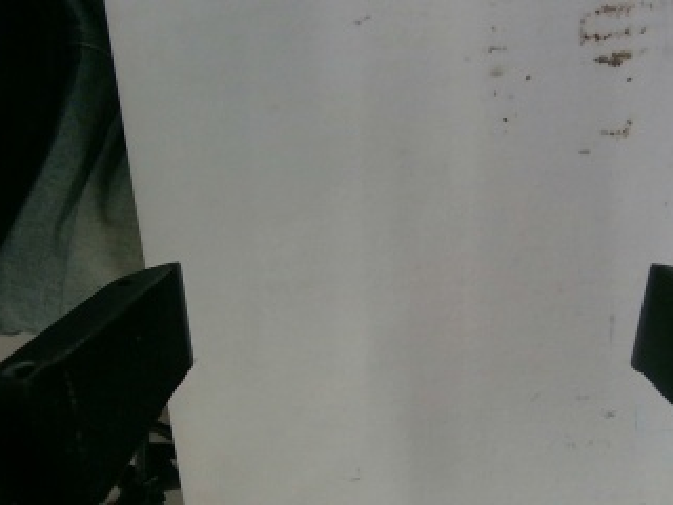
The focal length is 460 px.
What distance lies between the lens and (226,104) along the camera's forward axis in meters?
0.223

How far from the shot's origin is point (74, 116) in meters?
0.323

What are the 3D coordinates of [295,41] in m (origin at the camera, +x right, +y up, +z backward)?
(-0.019, 0.099, -0.215)

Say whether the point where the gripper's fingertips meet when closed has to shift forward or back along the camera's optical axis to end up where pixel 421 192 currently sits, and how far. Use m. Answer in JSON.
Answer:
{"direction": "forward", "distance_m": 0.108}

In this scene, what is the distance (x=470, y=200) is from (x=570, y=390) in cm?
11.2

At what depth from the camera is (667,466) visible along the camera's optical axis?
22.9 centimetres

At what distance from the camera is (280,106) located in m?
0.220

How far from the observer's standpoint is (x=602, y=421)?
0.228 meters

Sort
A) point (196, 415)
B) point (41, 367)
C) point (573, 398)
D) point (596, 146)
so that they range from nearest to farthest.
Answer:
point (41, 367)
point (596, 146)
point (573, 398)
point (196, 415)

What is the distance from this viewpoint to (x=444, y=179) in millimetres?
218

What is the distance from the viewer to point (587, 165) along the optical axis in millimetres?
209

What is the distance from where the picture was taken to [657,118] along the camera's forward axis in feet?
0.666

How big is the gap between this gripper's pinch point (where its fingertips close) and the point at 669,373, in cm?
5.8

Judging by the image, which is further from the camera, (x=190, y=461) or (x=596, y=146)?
(x=190, y=461)

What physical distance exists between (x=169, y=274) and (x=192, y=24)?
0.176 meters

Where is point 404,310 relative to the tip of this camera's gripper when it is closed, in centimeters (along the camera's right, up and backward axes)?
(1.8, -2.3, -11.8)

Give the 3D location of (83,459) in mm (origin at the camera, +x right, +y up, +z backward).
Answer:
(-35, -29, -66)

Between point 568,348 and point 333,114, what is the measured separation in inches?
6.51

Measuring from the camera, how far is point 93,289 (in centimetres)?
31.6

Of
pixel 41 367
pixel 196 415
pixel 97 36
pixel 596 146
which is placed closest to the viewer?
pixel 41 367

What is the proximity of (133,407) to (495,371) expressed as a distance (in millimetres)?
194

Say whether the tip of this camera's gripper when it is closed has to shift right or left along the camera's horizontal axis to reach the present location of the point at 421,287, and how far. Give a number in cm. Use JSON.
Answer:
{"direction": "right", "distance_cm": 2.6}

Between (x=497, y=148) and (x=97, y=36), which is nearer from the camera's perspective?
(x=497, y=148)

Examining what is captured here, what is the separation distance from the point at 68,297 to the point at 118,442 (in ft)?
0.946

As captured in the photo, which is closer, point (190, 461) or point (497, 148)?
point (497, 148)

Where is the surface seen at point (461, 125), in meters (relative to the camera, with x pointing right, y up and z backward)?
(0.060, 0.060, -0.213)

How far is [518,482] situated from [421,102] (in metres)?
0.205
